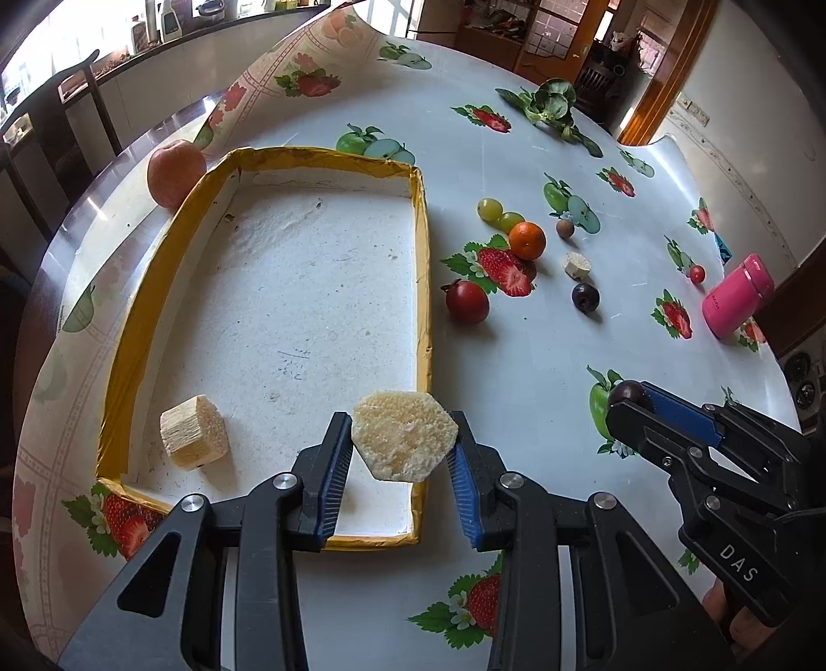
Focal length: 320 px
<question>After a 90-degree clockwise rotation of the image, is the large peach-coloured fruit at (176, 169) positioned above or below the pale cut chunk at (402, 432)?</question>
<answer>Above.</answer>
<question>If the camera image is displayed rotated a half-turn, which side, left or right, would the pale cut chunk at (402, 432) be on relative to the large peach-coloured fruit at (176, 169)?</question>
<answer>Left.</answer>
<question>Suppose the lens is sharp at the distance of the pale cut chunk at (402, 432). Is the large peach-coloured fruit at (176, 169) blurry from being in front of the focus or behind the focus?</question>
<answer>Behind the focus.</answer>
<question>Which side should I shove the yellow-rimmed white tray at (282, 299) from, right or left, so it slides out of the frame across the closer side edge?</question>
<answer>Right.</answer>
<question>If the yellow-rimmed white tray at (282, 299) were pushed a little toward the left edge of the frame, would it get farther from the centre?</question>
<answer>Yes.</answer>
